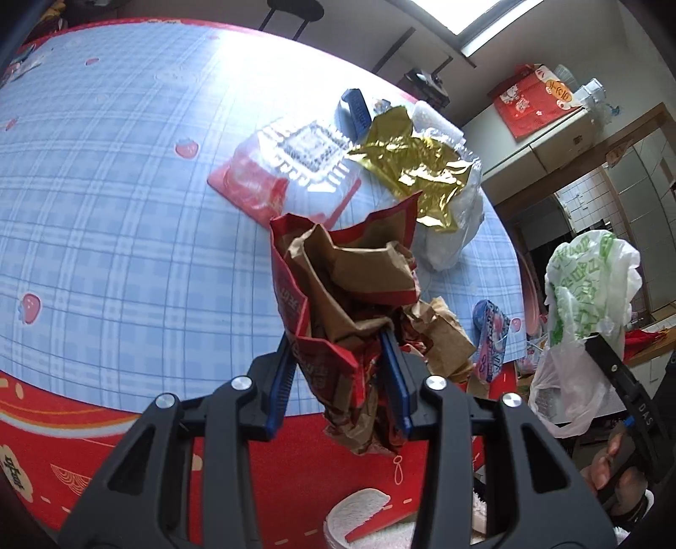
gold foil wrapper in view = Yes.
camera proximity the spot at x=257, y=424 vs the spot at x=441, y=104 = The spot at x=257, y=424.
